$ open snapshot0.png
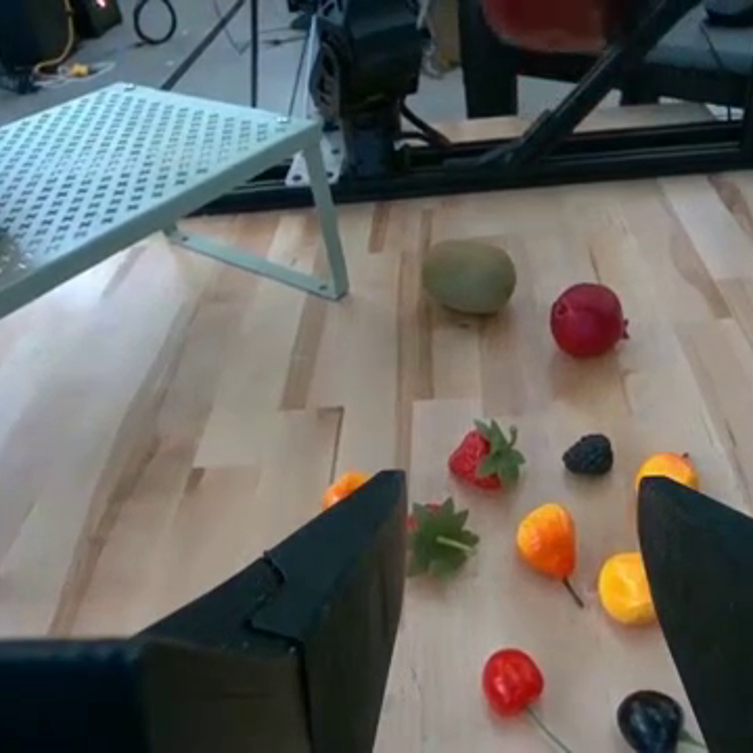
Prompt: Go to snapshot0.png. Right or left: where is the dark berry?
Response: right

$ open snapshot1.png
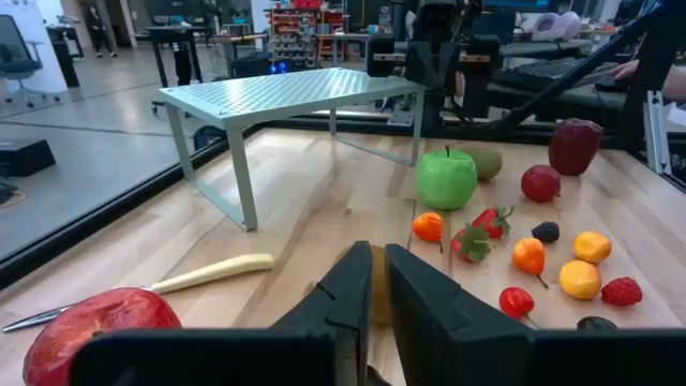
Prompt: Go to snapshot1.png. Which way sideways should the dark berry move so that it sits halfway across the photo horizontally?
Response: left

